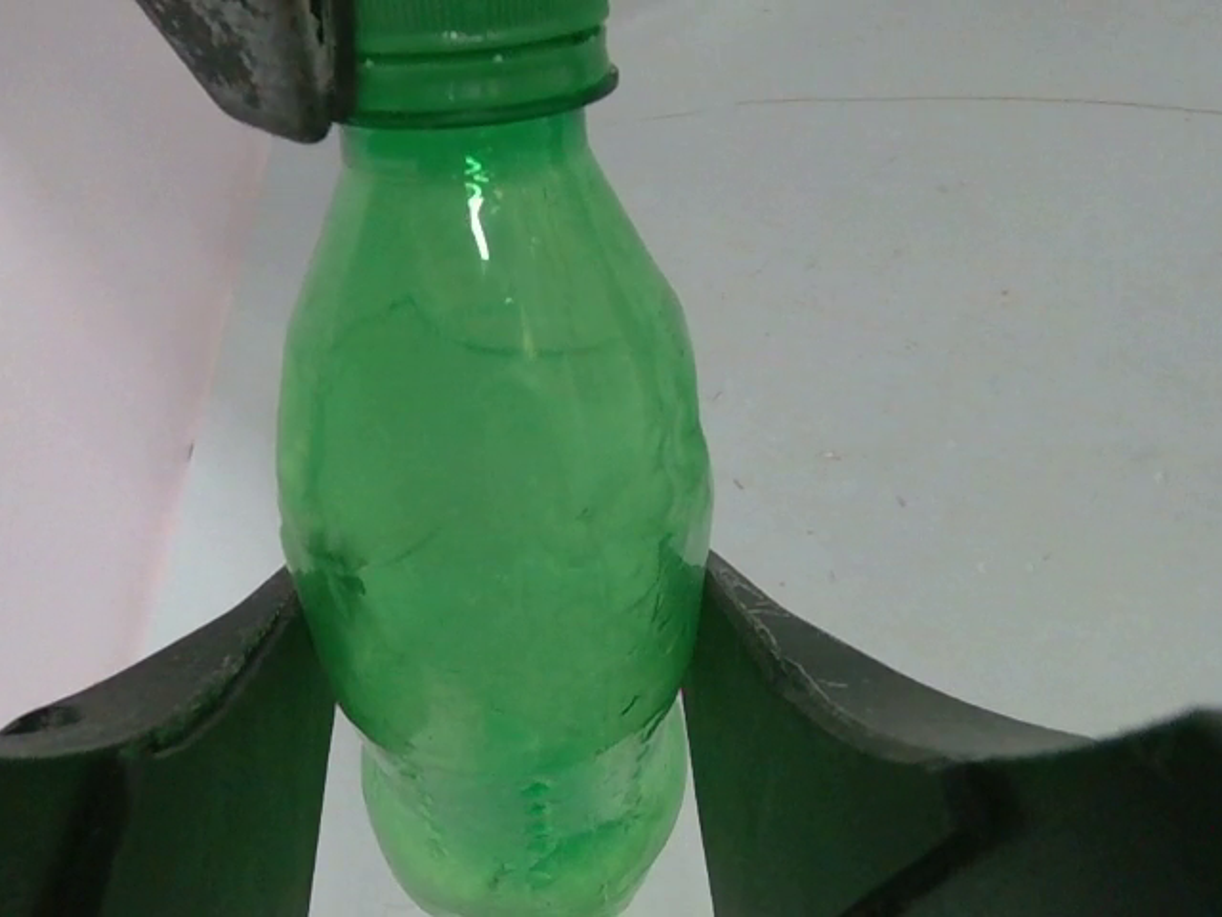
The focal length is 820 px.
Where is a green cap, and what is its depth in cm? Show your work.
Pixel: (468, 62)
Edges: (358, 63), (610, 63)
Span in pixels = 610 − 358 = 252 px
Real span ≈ 2.5 cm
Distance from the camera = focal length × real span / span in pixels = 820 × 2.5 / 252 = 8.1 cm
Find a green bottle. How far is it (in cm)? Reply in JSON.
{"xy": [495, 482], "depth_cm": 8.9}
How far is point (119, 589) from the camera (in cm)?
70.2
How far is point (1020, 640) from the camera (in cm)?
24.9
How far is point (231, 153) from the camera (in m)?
0.638
